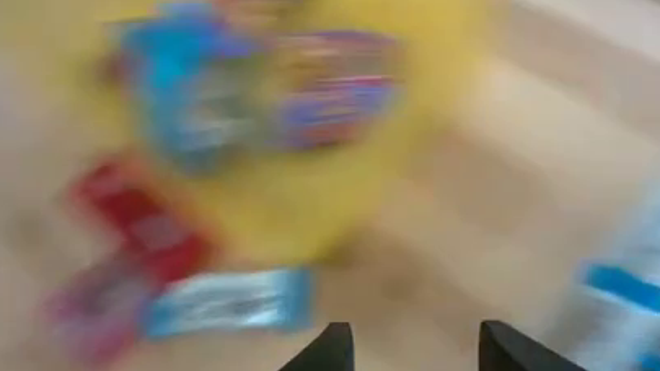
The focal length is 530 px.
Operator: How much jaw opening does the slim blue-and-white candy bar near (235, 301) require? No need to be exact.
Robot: 1 in
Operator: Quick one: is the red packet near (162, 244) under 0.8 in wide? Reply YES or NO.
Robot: NO
